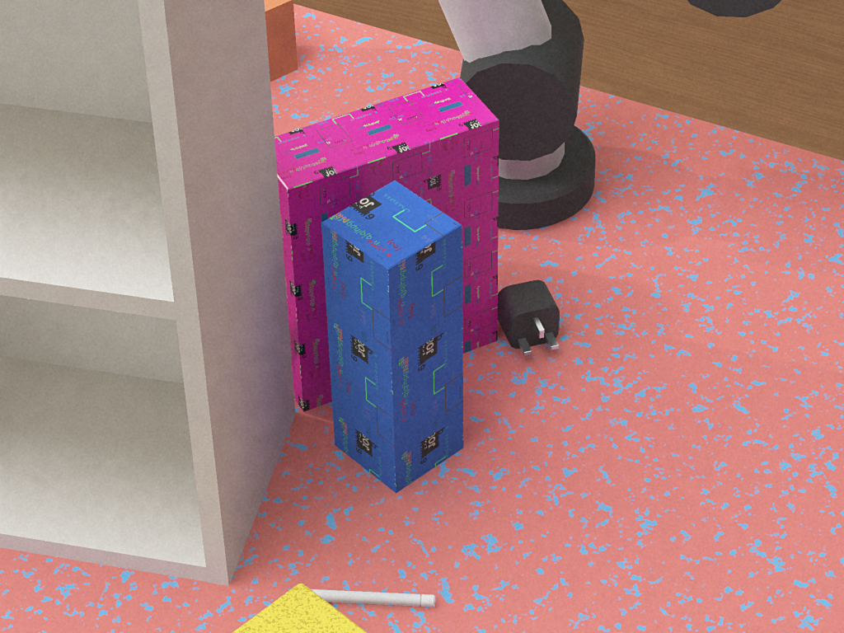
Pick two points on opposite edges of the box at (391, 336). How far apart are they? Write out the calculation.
Physical size ≈ 9.5 cm
Edge pixels: (329, 340), (461, 332)
Apparent size = √((461 − 329)² + (340 − 332)²) = 132 px
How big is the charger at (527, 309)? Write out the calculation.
Physical size ≈ 4.9 cm
Edge pixels: (521, 282), (535, 344)
Apparent size = √((535 − 521)² + (344 − 282)²) = 64 px
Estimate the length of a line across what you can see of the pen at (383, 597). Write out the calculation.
Physical size ≈ 8.0 cm
Edge pixels: (319, 595), (434, 600)
Apparent size = √((434 − 319)² + (600 − 595)²) = 115 px
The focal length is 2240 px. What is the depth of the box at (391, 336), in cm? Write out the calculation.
Distance from the camera = focal length × physical size / apparent size = 2240 × 9.5 / 132 = 161.2 cm
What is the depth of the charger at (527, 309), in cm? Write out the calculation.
Distance from the camera = focal length × physical size / apparent size = 2240 × 4.9 / 64 = 171.5 cm
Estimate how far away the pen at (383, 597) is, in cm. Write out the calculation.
Distance from the camera = focal length × physical size / apparent size = 2240 × 8.0 / 115 = 155.8 cm
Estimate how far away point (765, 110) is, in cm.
350.0
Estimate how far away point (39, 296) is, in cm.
142.6
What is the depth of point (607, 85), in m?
3.555
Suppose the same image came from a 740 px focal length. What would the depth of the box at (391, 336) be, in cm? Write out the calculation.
Distance from the camera = focal length × physical size / apparent size = 740 × 9.5 / 132 = 53.3 cm
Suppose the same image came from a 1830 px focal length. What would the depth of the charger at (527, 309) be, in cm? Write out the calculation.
Distance from the camera = focal length × physical size / apparent size = 1830 × 4.9 / 64 = 140.1 cm
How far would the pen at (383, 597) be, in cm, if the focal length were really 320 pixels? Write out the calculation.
Distance from the camera = focal length × physical size / apparent size = 320 × 8.0 / 115 = 22.3 cm
